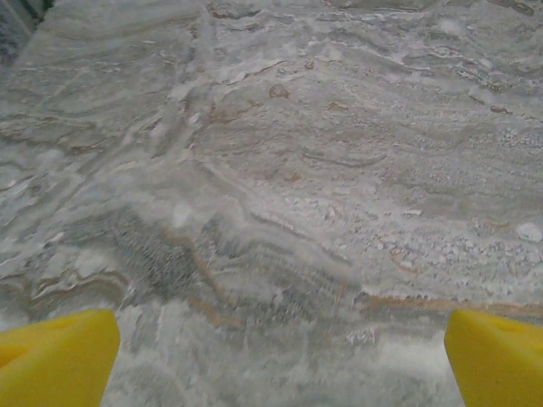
Question: I'm wondering how far the point at (69, 320) is from the point at (237, 51).
A. 235 millimeters B. 452 millimeters
Answer: A.

Question: The point at (279, 41) — depth?
A. 889 millimeters B. 483 millimeters C. 1637 millimeters D. 262 millimeters
Answer: D.

Question: For the point at (250, 354) and the point at (147, 12), whose distance to the camera is larger?
A. the point at (147, 12) B. the point at (250, 354)
Answer: A.

Question: What depth does the camera see the point at (237, 51) at?
A. 141 millimeters B. 263 millimeters C. 490 millimeters
Answer: B.

Question: closer to camera: the point at (69, 320) or the point at (488, 213)?
A. the point at (69, 320) B. the point at (488, 213)
Answer: A.

